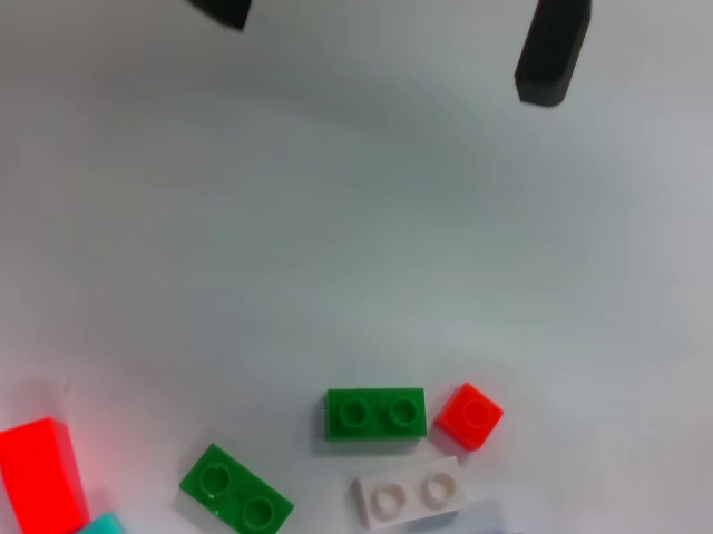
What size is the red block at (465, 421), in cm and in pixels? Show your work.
Real size ≈ 1.7 cm
Edges: (453, 438), (485, 396)
Size in pixels = √((485 - 453)² + (438 - 396)²) = 53 px
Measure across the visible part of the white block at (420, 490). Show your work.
Real size ≈ 3.1 cm
Edges: (360, 504), (461, 482)
Size in pixels = √((461 - 360)² + (504 - 482)²) = 103 px
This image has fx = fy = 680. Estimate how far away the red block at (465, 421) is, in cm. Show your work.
Depth = focal length × real size / size in pixels = 680 × 1.7 / 53 = 21.8 cm
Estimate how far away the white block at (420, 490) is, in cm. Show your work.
Depth = focal length × real size / size in pixels = 680 × 3.1 / 103 = 20.5 cm
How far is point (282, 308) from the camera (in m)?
0.228
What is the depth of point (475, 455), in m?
0.221
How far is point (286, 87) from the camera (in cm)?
25.5
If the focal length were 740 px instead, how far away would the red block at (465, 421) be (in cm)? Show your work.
Depth = focal length × real size / size in pixels = 740 × 1.7 / 53 = 23.7 cm
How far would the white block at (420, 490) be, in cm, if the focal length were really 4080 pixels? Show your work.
Depth = focal length × real size / size in pixels = 4080 × 3.1 / 103 = 122.8 cm
